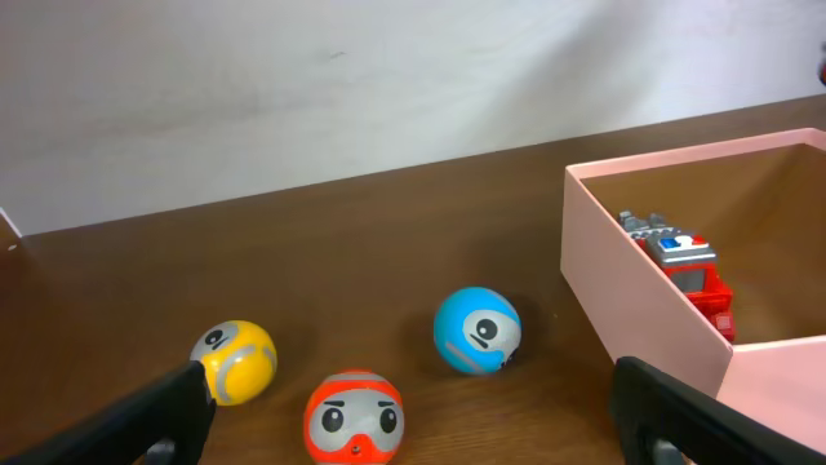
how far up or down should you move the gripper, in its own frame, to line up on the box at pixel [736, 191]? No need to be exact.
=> The TCP, moving up or down in gripper coordinates to center on the box at pixel [736, 191], needs to go 4 cm down.
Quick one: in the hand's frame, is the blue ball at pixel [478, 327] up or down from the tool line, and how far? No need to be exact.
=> For the arm to point straight at the blue ball at pixel [478, 327], its up/down shift in the gripper frame is 10 cm down.
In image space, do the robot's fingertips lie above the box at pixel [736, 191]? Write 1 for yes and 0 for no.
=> 0.
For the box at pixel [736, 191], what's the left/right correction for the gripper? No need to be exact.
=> For the box at pixel [736, 191]: 26 cm to the right.
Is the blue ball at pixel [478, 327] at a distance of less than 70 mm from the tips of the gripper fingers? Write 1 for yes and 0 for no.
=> 0
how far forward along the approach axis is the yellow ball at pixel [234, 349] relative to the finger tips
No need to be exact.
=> 14 cm more.
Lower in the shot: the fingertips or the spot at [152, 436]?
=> The spot at [152, 436] is lower in the shot.
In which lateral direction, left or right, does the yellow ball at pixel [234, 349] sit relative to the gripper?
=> Left, as far as I can tell.
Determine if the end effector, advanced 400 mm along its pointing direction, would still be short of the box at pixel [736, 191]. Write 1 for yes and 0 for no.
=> 0
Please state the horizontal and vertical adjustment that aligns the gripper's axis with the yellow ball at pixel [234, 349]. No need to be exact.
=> Aligning the claw with the yellow ball at pixel [234, 349] in the gripper frame takes 12 cm to the left and 12 cm down.
